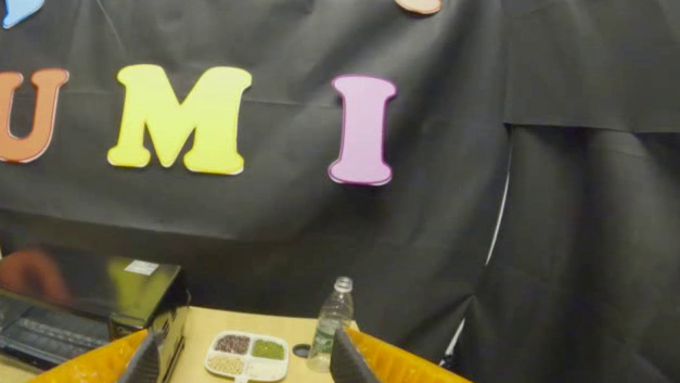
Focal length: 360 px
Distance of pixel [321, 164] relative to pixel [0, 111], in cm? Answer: Estimated: 91.2 cm.
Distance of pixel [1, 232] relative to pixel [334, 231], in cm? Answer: Estimated: 95.4 cm.
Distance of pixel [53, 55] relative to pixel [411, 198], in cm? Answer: Estimated: 103.8 cm.
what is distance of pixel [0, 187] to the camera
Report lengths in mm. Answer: The camera is 607 mm from pixel [0, 187].
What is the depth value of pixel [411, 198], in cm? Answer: 87.2 cm, roughly.
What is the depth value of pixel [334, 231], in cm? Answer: Estimated at 84.1 cm.
